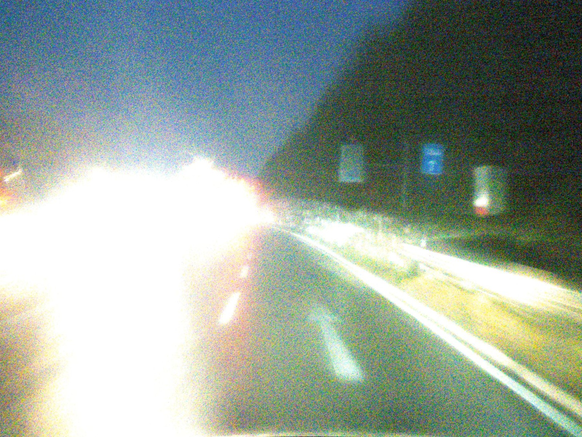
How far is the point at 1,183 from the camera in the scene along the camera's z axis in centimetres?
2741

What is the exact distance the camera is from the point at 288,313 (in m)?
8.99

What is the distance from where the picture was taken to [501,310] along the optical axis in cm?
694

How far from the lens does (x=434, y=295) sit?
9.50 metres

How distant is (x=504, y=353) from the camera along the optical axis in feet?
20.4

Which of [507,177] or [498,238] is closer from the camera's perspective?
[498,238]

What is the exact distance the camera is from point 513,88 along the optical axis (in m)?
17.2

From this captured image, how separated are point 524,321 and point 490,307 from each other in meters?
1.07

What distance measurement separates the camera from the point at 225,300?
10.1 meters

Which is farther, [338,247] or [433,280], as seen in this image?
[338,247]

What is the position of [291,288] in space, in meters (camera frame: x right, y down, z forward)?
(0.01, 1.34, 11.71)

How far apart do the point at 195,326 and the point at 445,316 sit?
11.7 ft

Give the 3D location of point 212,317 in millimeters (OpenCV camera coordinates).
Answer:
(-1139, 1379, 8615)

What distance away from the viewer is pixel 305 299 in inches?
414

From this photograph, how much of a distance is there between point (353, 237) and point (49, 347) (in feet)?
63.0

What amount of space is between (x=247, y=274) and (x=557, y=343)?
1047 centimetres

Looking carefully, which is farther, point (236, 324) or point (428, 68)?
point (428, 68)

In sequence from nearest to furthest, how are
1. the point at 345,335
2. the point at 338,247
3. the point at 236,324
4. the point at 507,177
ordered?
the point at 345,335 < the point at 236,324 < the point at 507,177 < the point at 338,247

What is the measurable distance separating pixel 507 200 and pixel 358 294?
6.88 metres

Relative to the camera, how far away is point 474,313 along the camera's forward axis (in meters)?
7.88

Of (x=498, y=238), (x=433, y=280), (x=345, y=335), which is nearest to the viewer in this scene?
(x=345, y=335)

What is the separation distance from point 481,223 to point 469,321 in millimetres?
7690

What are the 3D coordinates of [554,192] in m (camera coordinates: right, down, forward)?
(6.28, -0.60, 13.82)
